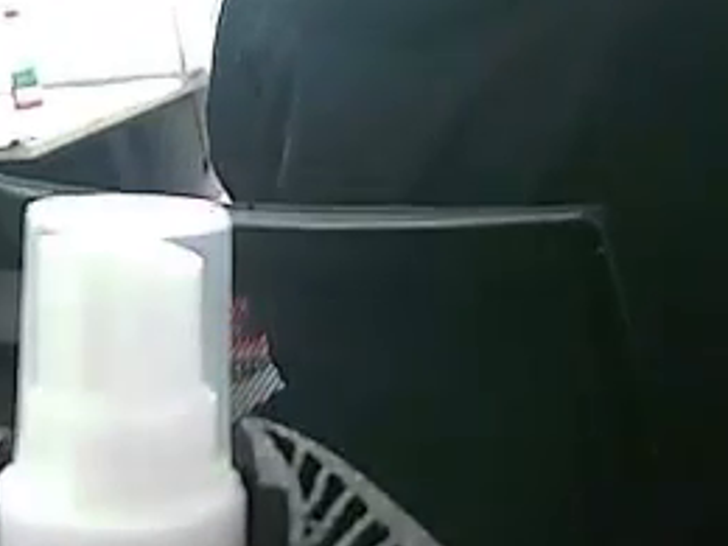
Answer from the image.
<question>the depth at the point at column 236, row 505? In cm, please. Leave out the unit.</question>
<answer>11.3</answer>
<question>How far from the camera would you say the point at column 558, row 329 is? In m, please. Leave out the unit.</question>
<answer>0.630</answer>
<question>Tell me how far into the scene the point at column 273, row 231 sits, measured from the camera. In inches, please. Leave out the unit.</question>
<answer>25.2</answer>
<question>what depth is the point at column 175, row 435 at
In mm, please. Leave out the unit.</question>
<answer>111</answer>
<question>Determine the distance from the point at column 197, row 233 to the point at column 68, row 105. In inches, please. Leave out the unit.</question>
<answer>66.5</answer>
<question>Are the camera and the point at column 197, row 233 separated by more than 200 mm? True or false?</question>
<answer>false</answer>
